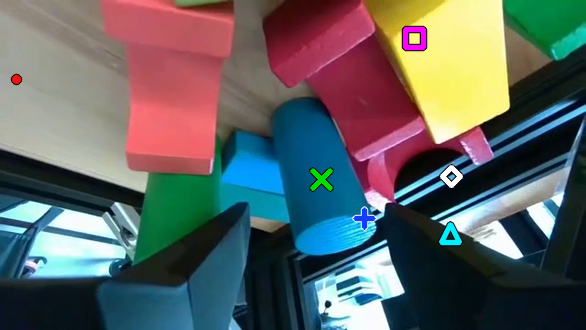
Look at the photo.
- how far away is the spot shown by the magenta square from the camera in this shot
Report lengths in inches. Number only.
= 3.2
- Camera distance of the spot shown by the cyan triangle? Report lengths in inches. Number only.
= 3.1
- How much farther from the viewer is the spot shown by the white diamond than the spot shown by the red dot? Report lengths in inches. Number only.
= 2.4
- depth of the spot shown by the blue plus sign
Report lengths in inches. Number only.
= 3.9
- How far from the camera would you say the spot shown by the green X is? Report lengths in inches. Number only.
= 4.1
